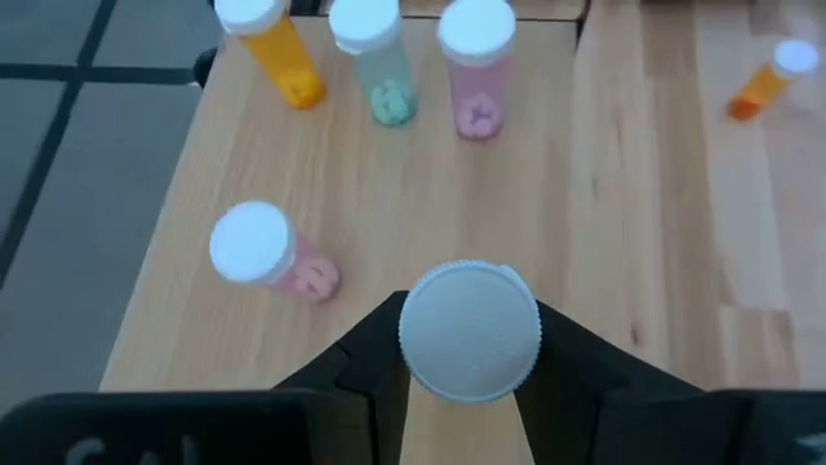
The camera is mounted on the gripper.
the pink bottle located at (262, 253) aperture needed (millimeters) = 23
the small orange bottle located at (253, 20) distance from the pink bottle located at (262, 253) (millimeters) = 93
grip width for the white cap located at (469, 322) (millimeters) = 27
